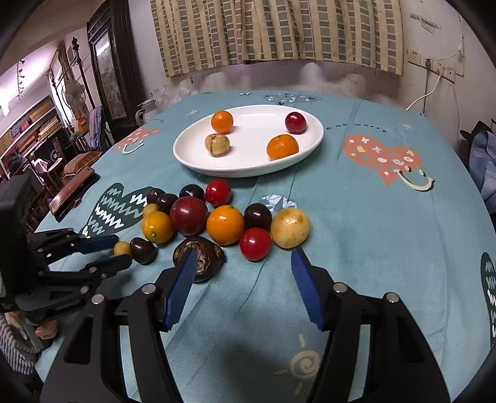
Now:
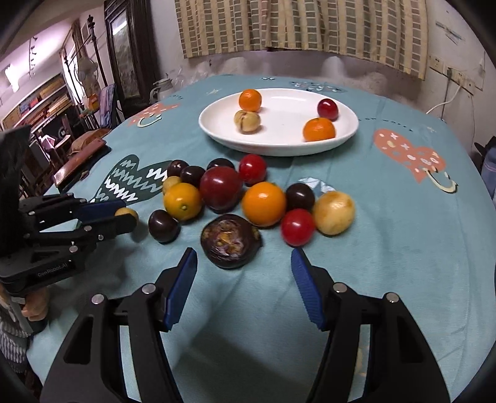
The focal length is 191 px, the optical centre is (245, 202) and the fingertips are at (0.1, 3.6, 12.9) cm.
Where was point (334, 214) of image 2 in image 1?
[286, 230]
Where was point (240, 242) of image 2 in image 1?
[203, 260]
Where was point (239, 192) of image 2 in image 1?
[206, 215]
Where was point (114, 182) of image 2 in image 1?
[102, 209]
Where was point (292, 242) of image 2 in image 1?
[250, 257]
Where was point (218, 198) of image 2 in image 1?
[185, 224]
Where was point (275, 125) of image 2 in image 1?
[244, 144]
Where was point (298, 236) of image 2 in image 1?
[255, 252]
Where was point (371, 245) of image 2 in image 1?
[328, 255]
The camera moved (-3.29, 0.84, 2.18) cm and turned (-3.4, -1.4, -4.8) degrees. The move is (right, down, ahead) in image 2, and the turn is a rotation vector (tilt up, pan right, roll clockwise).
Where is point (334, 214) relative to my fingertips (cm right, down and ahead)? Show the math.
In image 1: (286, 230)
Lens distortion: too large to triangulate
Depth ≈ 14.2 cm
Right of the camera ≈ 7.2 cm
Down from the camera ≈ 1.0 cm
Offset = (right, down, depth) − fingertips = (7.2, 1.0, 14.2) − (0.1, 3.6, 12.9) = (7.1, -2.6, 1.3) cm
Between the fingers? no
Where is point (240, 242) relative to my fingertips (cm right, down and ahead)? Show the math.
In image 1: (203, 260)
Lens distortion: small
Without the rotation = (203, 260) rotated by (3.4, 1.4, 4.8) degrees = (204, 244)
Parallax in x = 204 − 240 = -36 px
Pixels from centre = 204 − 245 = -41 px
Depth = (focal length × move right − pixels from centre × move ahead) ÷ parallax = (191 × (-3.29) − (-41) × 2.18) ÷ (-36) = (-628.39 − (-89.38)) ÷ (-36) = -539.01 ÷ (-36) = 15.0 cm
Right of the camera = (x − centre x) × depth ÷ focal length = (240 − 245) × 15.0 ÷ 191 = -0.4 cm
Down from the camera = (y − centre y) × depth ÷ focal length = (242 − 202) × 15.0 ÷ 191 = 3.1 cm
Offset = (right, down, depth) − fingertips = (-0.4, 3.1, 15.0) − (0.1, 3.6, 12.9) = (-0.5, -0.5, 2.1) cm
Between the fingers? no
